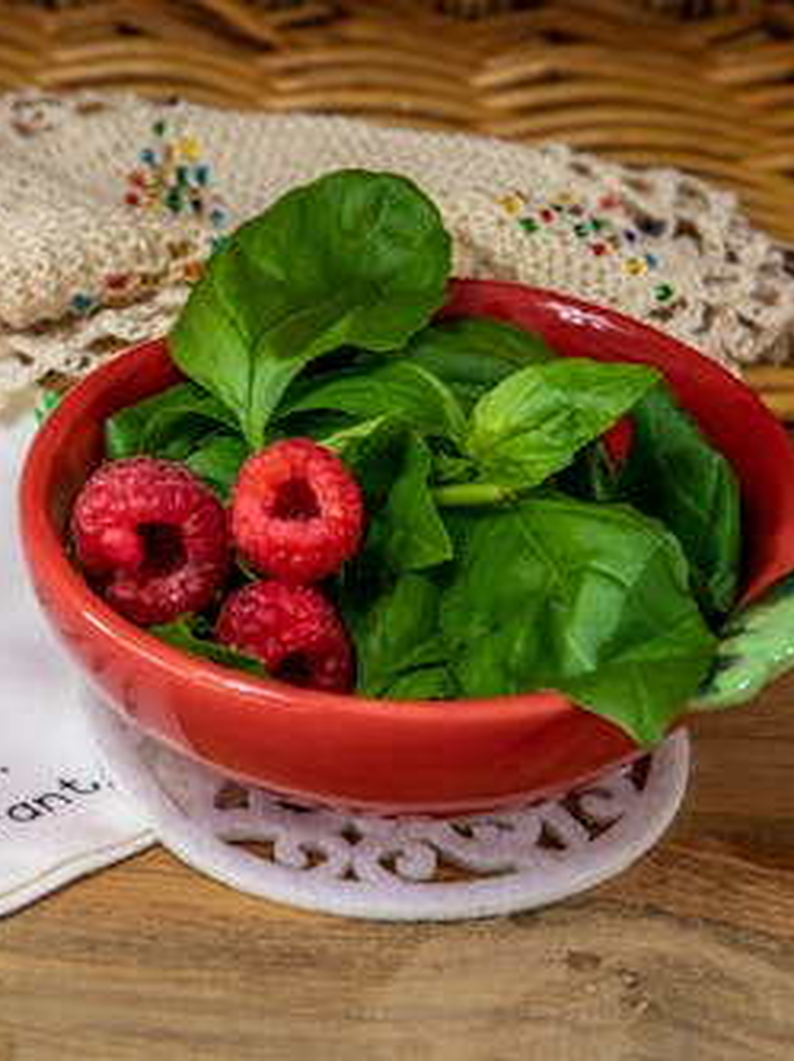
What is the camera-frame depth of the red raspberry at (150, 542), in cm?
60.1
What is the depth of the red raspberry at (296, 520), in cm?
59.2
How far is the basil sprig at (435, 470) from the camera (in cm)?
60.7
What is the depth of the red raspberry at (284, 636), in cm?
59.1
